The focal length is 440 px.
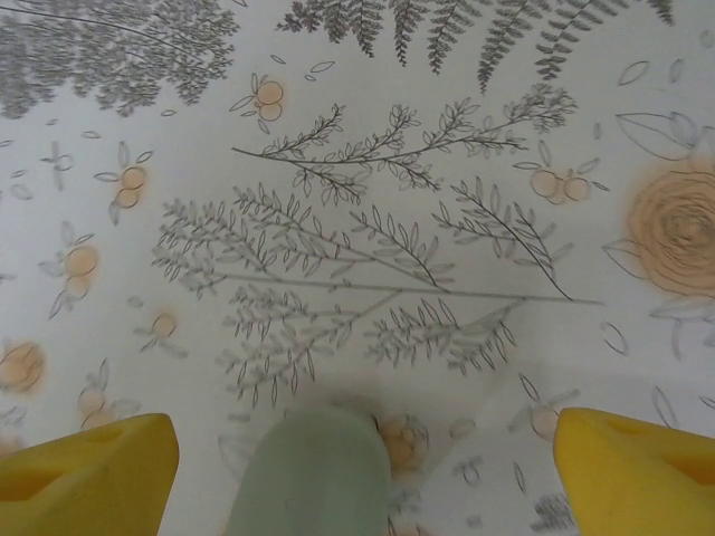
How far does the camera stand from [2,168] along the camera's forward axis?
0.175 metres

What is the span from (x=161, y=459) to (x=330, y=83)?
0.135 m

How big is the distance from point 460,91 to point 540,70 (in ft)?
0.093

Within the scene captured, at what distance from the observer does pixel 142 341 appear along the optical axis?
0.156m

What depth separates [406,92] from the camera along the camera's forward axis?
0.158 meters

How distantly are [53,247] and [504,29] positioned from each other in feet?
0.618

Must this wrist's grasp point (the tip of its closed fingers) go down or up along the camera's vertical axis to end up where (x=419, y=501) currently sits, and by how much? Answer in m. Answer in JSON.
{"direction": "down", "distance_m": 0.038}

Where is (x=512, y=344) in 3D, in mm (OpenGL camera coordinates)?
(49, -25, -140)

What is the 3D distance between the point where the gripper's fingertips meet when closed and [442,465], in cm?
5.6

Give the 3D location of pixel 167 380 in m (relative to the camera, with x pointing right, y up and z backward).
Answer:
(-0.068, -0.040, -0.152)

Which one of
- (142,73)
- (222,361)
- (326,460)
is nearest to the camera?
(326,460)

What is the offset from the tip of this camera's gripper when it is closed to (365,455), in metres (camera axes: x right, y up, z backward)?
(0.000, -0.020, -0.035)

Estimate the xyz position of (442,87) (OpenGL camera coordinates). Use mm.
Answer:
(30, 65, -157)

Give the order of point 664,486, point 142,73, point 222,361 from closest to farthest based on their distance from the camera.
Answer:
point 664,486, point 222,361, point 142,73

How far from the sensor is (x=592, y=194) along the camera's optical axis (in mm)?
144

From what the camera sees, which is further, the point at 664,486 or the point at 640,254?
the point at 640,254

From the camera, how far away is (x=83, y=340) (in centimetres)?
15.9

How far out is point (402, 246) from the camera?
149mm

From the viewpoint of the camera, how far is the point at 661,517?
2.49 inches

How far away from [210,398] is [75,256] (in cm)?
7.7

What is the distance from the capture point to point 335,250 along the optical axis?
15.2cm

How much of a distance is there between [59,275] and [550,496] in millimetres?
187

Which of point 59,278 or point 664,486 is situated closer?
point 664,486

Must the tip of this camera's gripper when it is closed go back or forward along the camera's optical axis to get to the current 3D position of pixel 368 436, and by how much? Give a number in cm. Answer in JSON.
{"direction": "forward", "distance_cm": 3.9}

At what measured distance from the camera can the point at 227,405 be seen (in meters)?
0.148

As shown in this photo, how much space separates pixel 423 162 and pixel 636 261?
76mm
